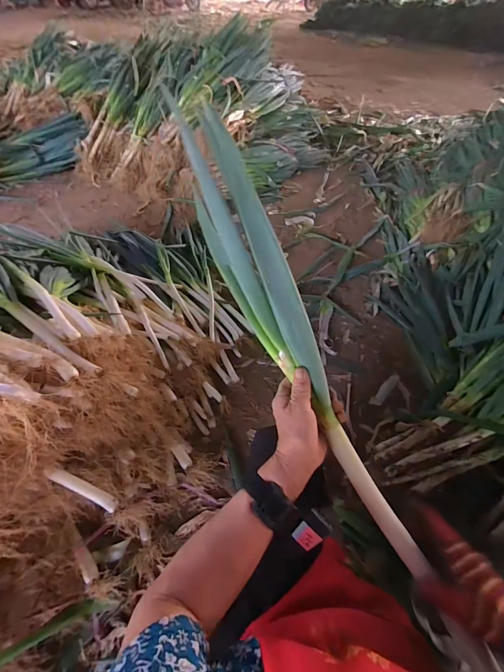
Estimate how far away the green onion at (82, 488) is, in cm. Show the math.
Edge pixels: (50, 471), (116, 507)
Actual span ≈ 15.3 cm
Span in pixels = sqrt((116 - 50)^2 + (507 - 471)^2) = 75 px
Focal length ≈ 320 px
Depth = focal length * actual span / span in pixels = 320 * 15.3 / 75 = 65.3 cm
